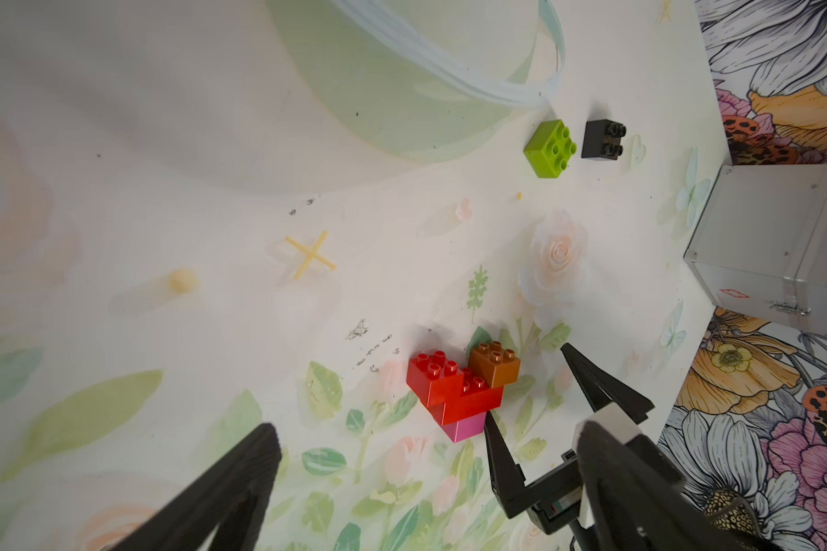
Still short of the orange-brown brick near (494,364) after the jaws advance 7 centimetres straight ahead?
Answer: Yep
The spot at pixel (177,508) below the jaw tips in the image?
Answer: Yep.
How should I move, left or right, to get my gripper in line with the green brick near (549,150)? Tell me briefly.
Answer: My answer: right.
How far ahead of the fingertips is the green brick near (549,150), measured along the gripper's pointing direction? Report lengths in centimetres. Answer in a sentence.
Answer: I'd say 20.2 centimetres.
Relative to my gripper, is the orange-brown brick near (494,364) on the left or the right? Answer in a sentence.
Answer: Pretty sure it's right.
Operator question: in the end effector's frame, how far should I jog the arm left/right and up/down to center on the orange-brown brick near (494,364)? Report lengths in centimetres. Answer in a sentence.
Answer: Move the gripper 5.2 centimetres to the right and 9.5 centimetres down.
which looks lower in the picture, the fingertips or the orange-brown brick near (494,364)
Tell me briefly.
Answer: In the picture, the fingertips appear lower than the orange-brown brick near (494,364).
